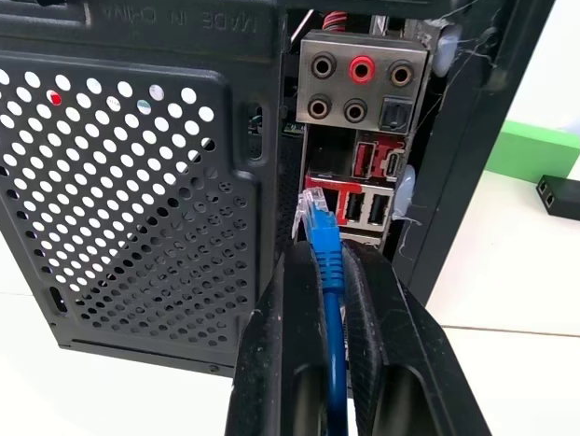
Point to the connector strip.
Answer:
(363, 136)

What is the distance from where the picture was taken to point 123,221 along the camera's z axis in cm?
14.0

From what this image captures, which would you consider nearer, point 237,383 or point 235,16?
point 237,383

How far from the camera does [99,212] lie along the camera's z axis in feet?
0.46

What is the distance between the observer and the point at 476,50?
0.293 feet

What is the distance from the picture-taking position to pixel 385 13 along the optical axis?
9.2 cm

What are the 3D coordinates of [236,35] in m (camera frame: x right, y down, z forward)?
(-0.014, -0.048, 0.095)

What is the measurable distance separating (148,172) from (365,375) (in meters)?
0.10

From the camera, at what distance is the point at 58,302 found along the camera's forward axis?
17.4 cm

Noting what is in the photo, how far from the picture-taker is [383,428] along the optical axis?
6.2cm

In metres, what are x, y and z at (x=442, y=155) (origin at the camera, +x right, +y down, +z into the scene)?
(0.044, -0.018, 0.105)

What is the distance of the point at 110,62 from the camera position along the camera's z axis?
10.4cm

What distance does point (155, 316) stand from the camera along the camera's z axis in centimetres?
16.7

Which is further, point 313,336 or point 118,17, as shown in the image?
point 118,17

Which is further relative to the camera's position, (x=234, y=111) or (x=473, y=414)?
(x=234, y=111)

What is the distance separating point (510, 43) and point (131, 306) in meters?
0.17

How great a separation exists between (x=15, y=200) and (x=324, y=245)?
126 millimetres
